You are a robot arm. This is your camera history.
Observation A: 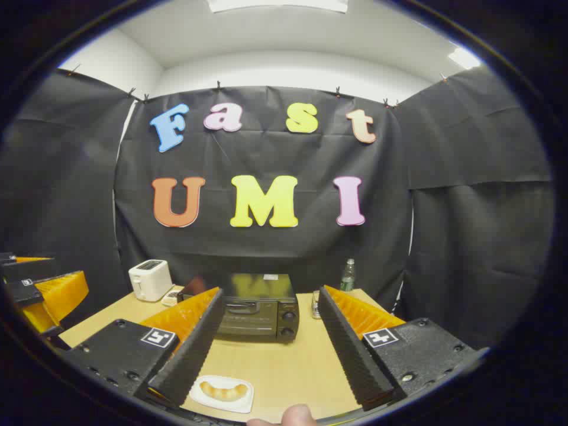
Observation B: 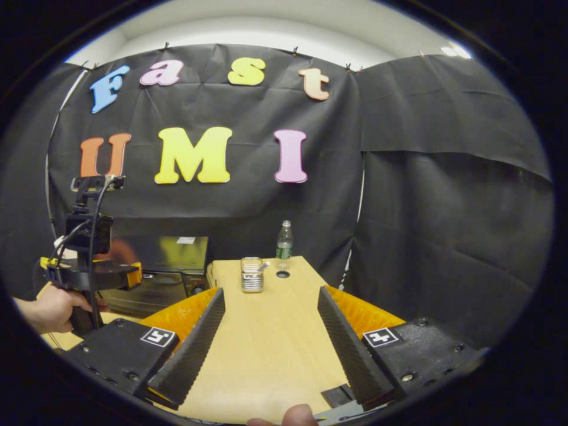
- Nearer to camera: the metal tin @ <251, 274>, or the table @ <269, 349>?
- the table
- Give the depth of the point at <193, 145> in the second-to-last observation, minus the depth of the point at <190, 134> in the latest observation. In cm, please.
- 20.4 centimeters
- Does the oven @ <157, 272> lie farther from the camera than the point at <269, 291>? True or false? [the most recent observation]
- false
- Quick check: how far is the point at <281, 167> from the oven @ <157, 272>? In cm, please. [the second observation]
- roughly 73.9 centimeters
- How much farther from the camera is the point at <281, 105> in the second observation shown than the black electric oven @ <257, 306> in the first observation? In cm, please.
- 39.4 centimeters
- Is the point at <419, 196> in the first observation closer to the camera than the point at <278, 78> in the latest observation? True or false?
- false
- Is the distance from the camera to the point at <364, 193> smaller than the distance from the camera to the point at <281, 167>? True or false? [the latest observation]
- false
